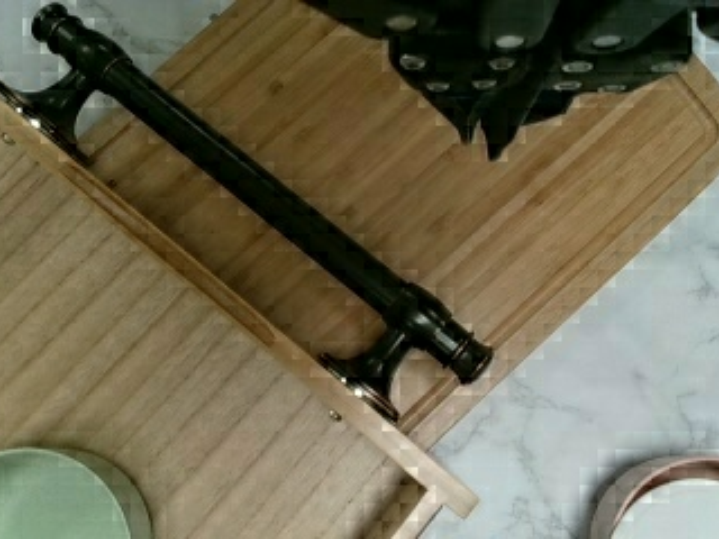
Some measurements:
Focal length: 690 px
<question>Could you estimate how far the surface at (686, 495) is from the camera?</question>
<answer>38.1 centimetres, roughly.</answer>
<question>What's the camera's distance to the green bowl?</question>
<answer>40.0 centimetres from the camera.</answer>
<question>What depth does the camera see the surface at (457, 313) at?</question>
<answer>Depth: 42.6 centimetres.</answer>
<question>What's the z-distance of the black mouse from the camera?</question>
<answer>I don't see the black mouse anywhere in the frame.</answer>
